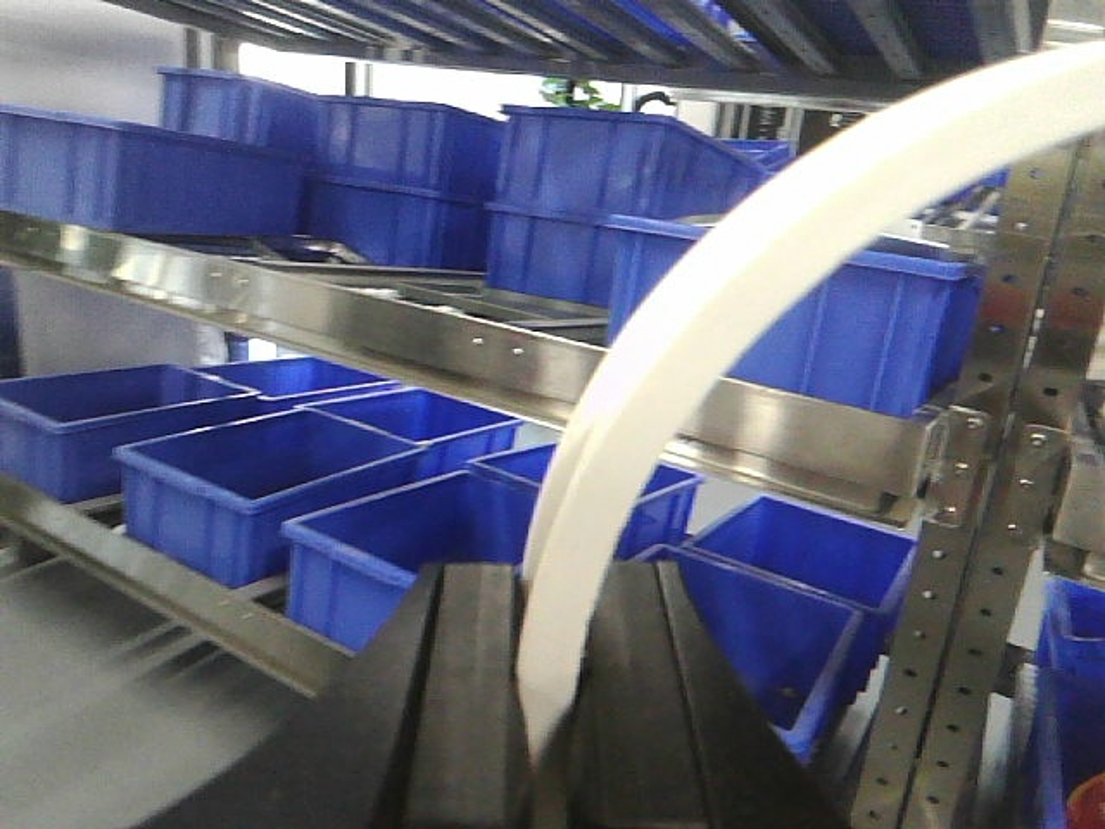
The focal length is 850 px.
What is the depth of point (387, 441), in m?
1.894
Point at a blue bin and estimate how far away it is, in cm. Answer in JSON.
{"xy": [209, 493], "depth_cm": 151.4}
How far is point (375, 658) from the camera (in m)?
0.088
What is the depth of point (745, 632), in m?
1.177
